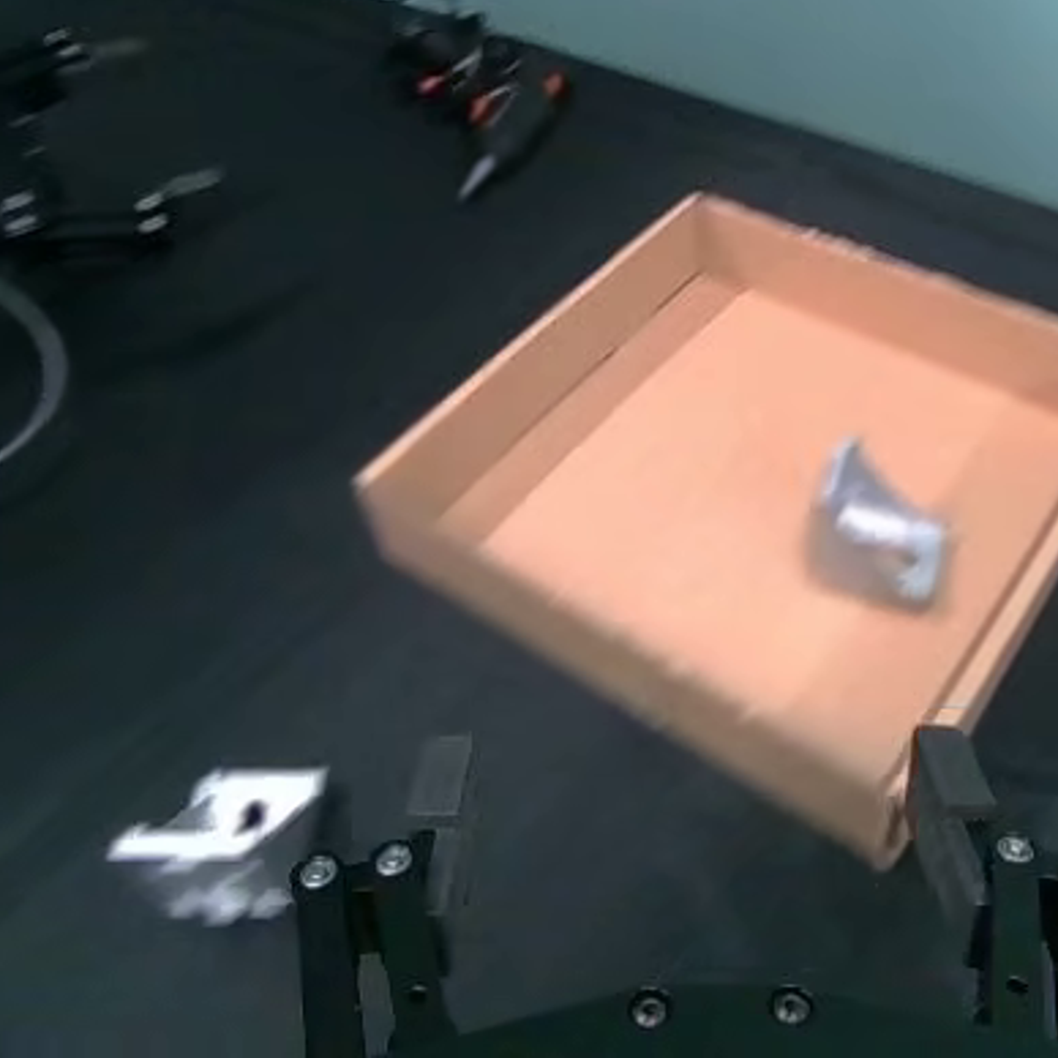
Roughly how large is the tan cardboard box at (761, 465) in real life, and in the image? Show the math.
Real span ≈ 20.3 cm
Edge pixels: (527, 332), (1034, 621)
Apparent span = sqrt((1034 - 527)^2 + (621 - 332)^2) = 584 px
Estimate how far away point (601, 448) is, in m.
0.414
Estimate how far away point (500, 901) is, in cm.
29.4
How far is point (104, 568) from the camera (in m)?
0.388
